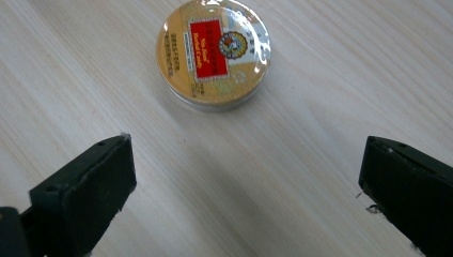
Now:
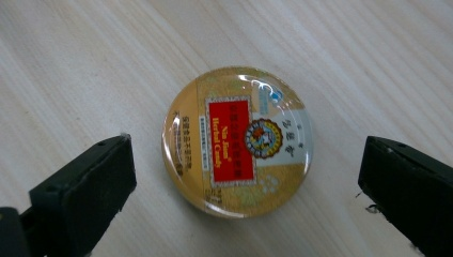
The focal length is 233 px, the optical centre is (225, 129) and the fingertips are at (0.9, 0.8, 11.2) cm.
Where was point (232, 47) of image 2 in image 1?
out of view
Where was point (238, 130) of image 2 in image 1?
[213, 41]
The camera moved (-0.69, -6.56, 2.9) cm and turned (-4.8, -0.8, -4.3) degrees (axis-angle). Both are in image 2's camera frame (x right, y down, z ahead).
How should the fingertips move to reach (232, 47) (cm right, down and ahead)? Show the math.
Same point in image 1: out of view, so can't triangulate
Depth by eye ~ 13.0 cm
Right of the camera = (x - centre x) * depth / focal length = (232 - 225) * 13.0 / 233 = 0.4 cm
Down from the camera = (y - centre y) * depth / focal length = (47 - 129) * 13.0 / 233 = -4.6 cm
Offset = (right, down, depth) - fingertips = (0.4, -4.6, 13.0) - (0.9, 0.8, 11.2) = (-0.5, -5.4, 1.8) cm
Between the fingers? no
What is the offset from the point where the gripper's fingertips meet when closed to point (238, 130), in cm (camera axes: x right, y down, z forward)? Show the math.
Same point in image 1: (213, 41)
Lens distortion: small
With the camera's turn undone = (213, 41) rotated by (4.8, 0.8, 4.3) degrees = (223, 17)
Disparity in y = 17 - 130 = -113 px
Pixels from centre = 17 - 129 = -112 px
Depth = (focal length * move down - pixels from centre * move ahead) / disparity = (233 * (-6.56) - (-112) * 2.9) / (-113) = (-1528.48 - (-324.8)) / (-113) = -1203.68 / (-113) = 10.7 cm
Right of the camera = (x - centre x) * depth / focal length = (238 - 225) * 10.7 / 233 = 0.6 cm
Down from the camera = (y - centre y) * depth / focal length = (130 - 129) * 10.7 / 233 = 0.0 cm
Offset = (right, down, depth) - fingertips = (0.6, 0.0, 10.7) - (0.9, 0.8, 11.2) = (-0.3, -0.8, -0.5) cm
Between the fingers? yes
